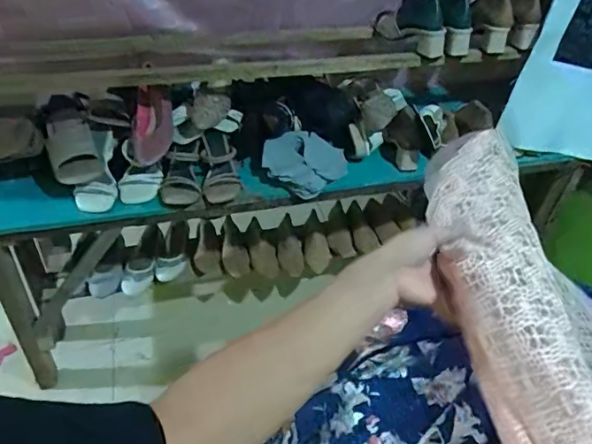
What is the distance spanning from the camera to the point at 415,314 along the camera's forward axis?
81.9 cm

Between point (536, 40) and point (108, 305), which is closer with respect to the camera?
point (536, 40)

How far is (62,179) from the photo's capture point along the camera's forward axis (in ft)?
3.450

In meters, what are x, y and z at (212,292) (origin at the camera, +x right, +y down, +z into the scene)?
(-0.284, 0.241, 1.717)

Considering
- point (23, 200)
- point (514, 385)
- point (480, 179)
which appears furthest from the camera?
point (23, 200)

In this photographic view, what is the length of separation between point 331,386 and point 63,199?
2.270ft

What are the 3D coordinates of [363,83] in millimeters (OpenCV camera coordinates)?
(178, -366, 1304)

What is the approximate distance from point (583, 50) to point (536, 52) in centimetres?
12.6

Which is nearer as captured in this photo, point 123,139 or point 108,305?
point 123,139

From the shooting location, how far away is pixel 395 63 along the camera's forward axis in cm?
114.1

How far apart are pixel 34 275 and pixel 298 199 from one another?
0.750 metres

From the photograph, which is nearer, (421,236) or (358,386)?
(421,236)

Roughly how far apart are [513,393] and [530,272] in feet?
0.340

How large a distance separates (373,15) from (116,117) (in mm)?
742

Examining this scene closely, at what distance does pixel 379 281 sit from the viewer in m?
0.420

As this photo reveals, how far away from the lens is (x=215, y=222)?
1552 mm

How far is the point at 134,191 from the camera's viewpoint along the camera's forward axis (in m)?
1.120

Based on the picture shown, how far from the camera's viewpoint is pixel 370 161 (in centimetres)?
124.8

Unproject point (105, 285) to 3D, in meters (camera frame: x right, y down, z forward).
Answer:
(-0.524, 0.175, 1.396)

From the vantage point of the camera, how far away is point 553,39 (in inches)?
43.47

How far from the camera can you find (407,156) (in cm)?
117.9

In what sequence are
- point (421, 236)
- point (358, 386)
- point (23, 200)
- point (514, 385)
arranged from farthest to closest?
point (23, 200) → point (358, 386) → point (421, 236) → point (514, 385)

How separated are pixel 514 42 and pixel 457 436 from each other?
0.921 m
